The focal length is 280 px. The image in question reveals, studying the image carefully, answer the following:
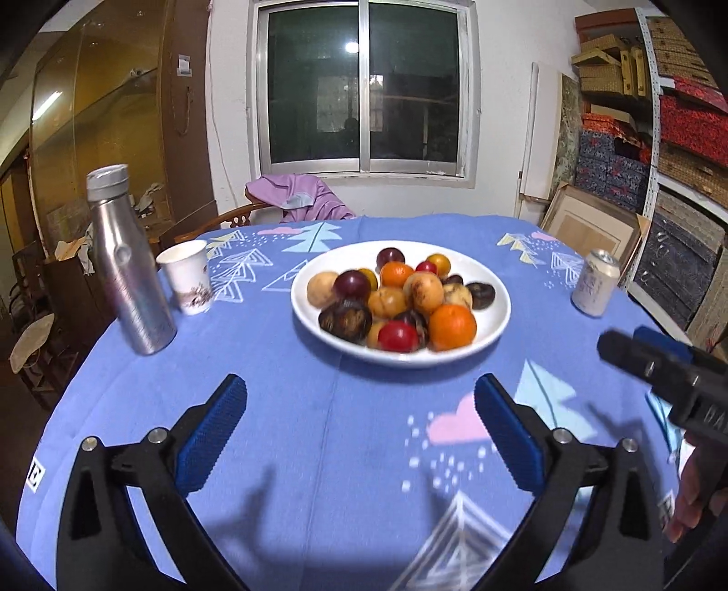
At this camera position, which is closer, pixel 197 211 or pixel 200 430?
pixel 200 430

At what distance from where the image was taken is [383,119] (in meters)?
1.239

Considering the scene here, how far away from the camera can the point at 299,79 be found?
1.113 m

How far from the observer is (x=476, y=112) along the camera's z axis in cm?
113.2

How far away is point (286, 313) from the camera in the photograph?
33.2 cm

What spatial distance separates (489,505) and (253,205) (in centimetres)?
120.7

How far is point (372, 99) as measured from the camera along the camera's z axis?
3.853ft

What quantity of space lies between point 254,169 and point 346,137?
51.3 centimetres

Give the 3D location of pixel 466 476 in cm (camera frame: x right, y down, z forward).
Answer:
(7.7, 12.8, 16.3)

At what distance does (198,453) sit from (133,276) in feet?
0.834

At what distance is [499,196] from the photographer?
4.408 ft

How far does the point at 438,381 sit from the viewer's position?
0.795 feet

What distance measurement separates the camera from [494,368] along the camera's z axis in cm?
25.0

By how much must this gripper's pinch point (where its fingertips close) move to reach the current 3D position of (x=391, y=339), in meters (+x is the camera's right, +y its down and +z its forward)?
(0.026, -0.003, 0.093)

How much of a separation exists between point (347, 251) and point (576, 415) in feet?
1.180

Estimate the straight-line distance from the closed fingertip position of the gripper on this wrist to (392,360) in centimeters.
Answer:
9.3

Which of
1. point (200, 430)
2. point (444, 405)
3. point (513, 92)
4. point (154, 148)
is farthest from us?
point (513, 92)

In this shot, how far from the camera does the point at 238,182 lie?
4.145 feet

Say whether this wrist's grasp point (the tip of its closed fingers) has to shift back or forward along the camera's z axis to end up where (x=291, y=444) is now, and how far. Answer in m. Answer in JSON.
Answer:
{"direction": "forward", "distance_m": 0.059}

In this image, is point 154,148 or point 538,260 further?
point 154,148

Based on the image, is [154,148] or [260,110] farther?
[260,110]

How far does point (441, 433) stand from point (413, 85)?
156.3 cm

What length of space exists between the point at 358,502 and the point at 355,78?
5.238ft

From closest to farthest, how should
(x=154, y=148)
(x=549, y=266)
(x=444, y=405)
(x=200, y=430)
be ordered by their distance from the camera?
(x=200, y=430) < (x=444, y=405) < (x=549, y=266) < (x=154, y=148)

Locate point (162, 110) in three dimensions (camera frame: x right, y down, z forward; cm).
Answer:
(-74.4, -71.6, 67.1)

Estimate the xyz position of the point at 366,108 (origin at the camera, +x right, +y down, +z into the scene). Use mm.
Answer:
(33, -973, 1185)

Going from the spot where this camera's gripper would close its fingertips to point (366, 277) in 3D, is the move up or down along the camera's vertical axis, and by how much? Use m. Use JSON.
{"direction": "up", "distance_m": 0.058}
